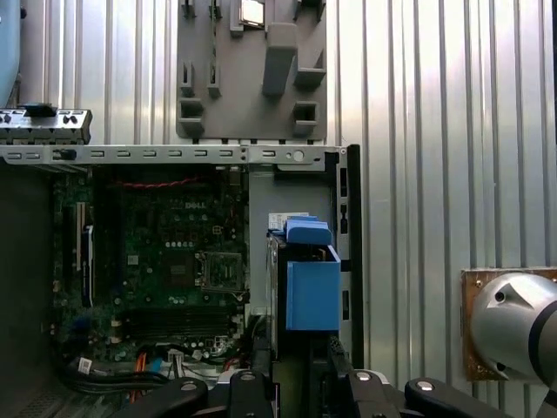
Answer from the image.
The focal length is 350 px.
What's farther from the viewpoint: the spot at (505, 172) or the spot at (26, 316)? the spot at (505, 172)
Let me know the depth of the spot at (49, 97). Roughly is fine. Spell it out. forty-six centimetres
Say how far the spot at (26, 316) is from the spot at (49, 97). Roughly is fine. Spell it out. twenty-eight centimetres
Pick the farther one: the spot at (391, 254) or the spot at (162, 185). the spot at (391, 254)
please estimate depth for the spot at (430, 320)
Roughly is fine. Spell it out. forty-nine centimetres
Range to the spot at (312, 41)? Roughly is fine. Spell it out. forty-eight centimetres
